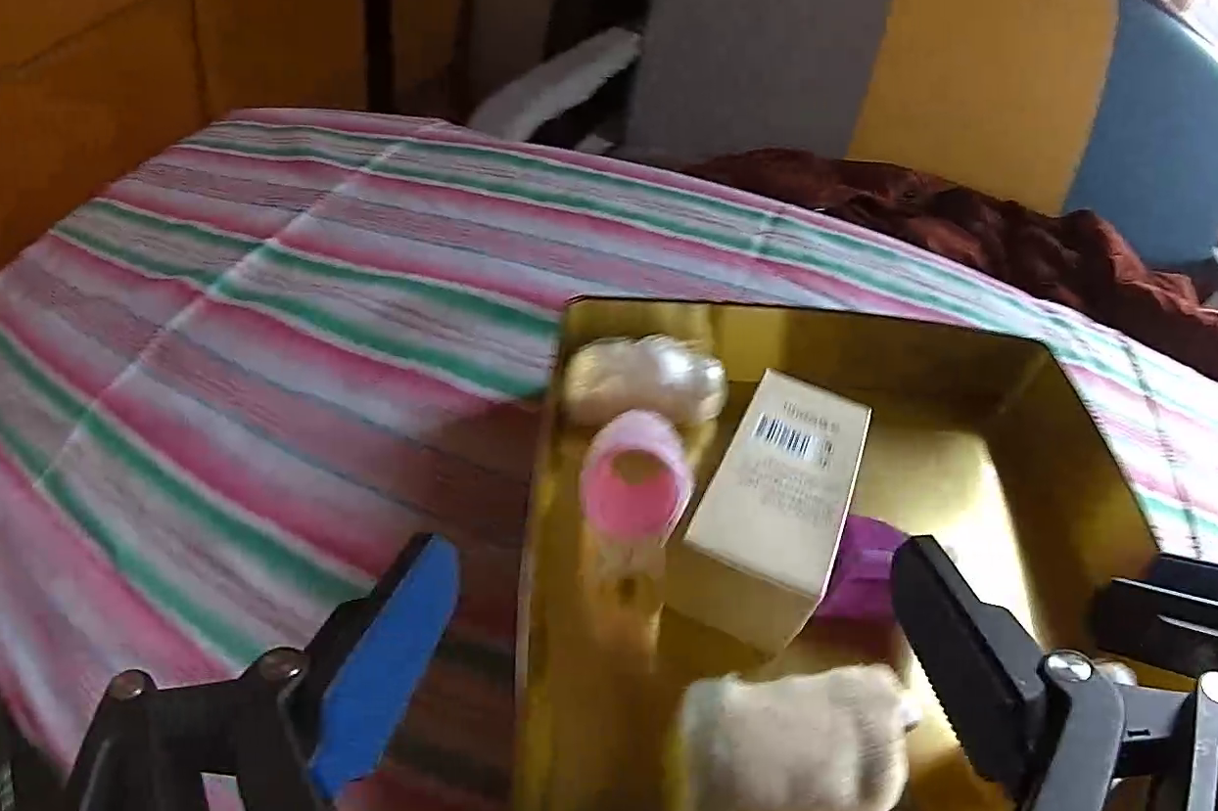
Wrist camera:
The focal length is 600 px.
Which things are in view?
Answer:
I see a striped cloth, a gold box, a small carton with a barcode, a pink hollow item, a purple object, pale bundles, dark red fabric and gripper jaws.
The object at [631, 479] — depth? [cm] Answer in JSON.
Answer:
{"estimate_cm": 19.2}
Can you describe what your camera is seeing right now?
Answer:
My gripper is over an open gold box holding a small cream carton, a pink hollow item, a purple object and some pale soft-looking things, on a striped cloth.
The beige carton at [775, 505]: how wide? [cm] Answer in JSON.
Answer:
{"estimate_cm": 5.0}
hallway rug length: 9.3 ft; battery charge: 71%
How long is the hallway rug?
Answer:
9.3 ft
